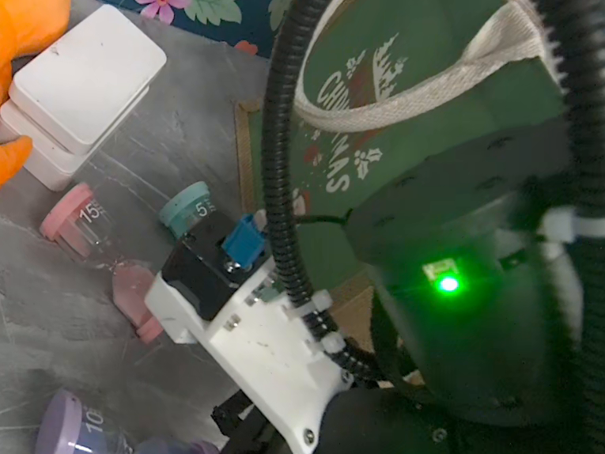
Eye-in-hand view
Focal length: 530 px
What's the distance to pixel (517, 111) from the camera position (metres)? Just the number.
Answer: 0.316
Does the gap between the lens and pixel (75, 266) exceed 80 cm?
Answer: no
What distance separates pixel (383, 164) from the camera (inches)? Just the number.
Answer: 14.8
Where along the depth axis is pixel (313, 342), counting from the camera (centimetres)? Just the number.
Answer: 21.2
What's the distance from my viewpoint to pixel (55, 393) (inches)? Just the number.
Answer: 11.1
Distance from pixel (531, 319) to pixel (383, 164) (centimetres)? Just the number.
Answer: 23.3
